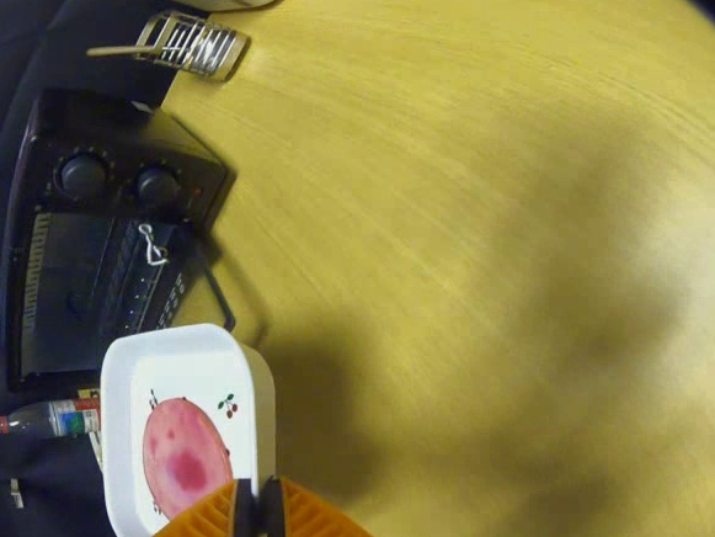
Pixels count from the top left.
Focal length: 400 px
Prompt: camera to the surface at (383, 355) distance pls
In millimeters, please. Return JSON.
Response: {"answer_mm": 260}

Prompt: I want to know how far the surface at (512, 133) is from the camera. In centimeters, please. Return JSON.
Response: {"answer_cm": 21.4}

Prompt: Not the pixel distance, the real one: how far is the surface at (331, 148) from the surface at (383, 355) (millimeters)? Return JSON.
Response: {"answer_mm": 174}

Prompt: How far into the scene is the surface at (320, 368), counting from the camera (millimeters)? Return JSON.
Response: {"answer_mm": 289}

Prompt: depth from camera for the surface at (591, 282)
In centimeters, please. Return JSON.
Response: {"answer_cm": 18.8}

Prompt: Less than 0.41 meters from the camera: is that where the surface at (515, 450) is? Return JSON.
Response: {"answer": true}

